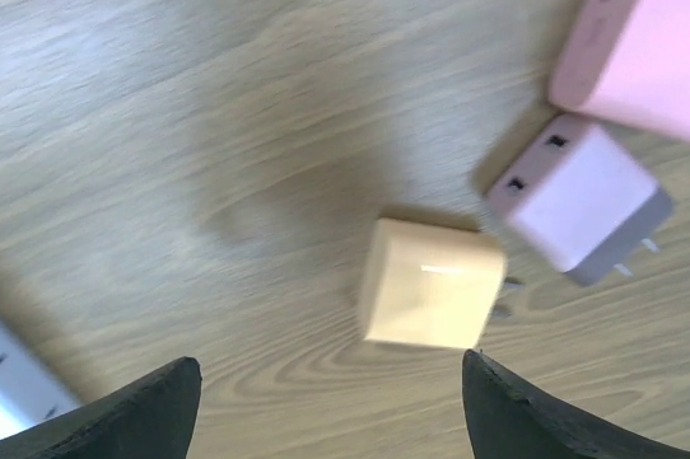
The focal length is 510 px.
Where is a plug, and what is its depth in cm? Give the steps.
Location: (583, 202)
Opposite edges: (527, 150), (633, 248)
Size in the image = √((633 − 527)² + (248 − 150)²) = 144 px
Real size ≈ 5.0 cm
Depth = focal length × real size / size in the image = 510 × 5.0 / 144 = 17.7 cm
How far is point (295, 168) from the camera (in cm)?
17.6
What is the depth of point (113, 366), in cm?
21.1
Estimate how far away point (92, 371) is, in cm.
21.1
